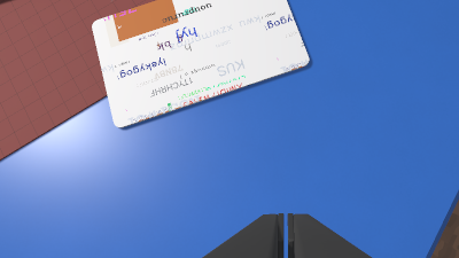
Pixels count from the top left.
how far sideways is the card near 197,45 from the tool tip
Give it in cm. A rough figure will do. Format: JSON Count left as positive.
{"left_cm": 4}

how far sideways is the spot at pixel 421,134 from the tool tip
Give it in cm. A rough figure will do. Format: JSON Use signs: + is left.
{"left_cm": -5}

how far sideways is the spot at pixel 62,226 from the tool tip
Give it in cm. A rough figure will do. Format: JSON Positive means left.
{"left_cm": 9}

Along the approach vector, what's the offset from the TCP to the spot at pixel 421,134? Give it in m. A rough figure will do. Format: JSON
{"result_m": 0.05}

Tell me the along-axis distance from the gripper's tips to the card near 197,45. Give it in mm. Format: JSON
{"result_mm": 82}

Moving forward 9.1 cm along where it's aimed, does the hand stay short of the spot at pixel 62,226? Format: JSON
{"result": false}

